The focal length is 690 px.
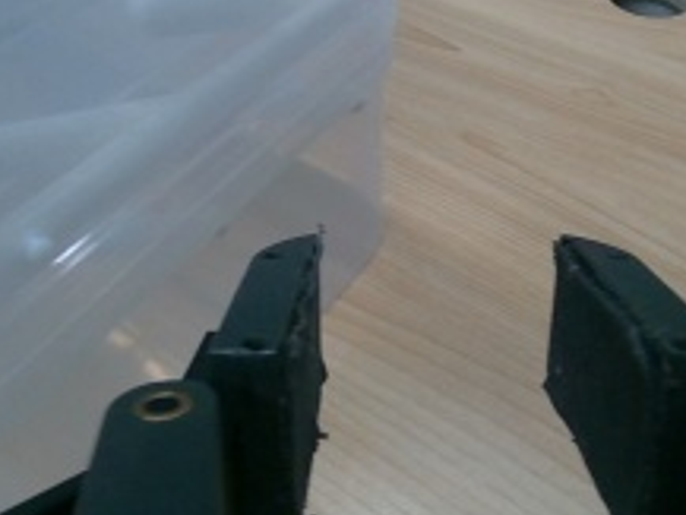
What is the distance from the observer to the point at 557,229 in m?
0.274

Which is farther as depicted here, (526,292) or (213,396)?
(526,292)

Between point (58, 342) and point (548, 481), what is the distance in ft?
0.495

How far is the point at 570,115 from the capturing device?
0.313 m

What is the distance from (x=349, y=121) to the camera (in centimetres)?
21.5

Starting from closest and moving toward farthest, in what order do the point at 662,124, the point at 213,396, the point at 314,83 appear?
the point at 213,396, the point at 314,83, the point at 662,124

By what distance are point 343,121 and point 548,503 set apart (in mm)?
134

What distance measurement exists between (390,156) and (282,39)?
141mm

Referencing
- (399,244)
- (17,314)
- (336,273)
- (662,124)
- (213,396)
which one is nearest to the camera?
(213,396)

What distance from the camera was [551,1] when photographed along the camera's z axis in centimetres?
36.7

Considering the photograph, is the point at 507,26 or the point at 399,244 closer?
the point at 399,244

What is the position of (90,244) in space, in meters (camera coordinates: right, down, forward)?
(-0.053, -0.003, 0.147)

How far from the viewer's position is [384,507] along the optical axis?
214mm

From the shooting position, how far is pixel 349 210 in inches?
9.58

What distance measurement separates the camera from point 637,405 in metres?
0.074

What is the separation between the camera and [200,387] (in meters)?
0.073

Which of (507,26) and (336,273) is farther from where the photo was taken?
(507,26)

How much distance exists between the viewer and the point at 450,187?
0.958 feet

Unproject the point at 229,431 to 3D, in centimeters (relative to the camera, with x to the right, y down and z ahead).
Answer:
(-1.2, 1.9, 7.5)

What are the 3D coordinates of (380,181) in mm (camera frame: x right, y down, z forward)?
(14, -28, 254)

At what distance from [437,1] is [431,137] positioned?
0.359 ft

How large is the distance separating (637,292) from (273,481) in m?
0.049

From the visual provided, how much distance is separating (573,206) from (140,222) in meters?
0.189
